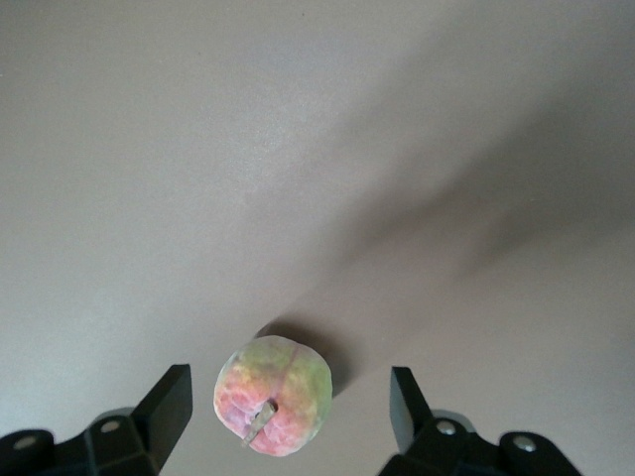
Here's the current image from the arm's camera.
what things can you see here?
there's a round pink and green fruit-like object with a stem, two black gripper fingers, and a plain greyish surface with shadows on it.

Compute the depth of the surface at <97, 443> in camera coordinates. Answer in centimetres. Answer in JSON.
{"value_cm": 10.2}

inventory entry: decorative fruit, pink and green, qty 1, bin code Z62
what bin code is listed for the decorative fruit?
bin code Z62

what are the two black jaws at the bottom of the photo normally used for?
they're used for gripping and picking things up.

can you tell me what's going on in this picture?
a pinkish and green fruit-like object with a short stem sits on a plain pale surface between two black gripper jaws, with soft shadows stretching off to the upper right.

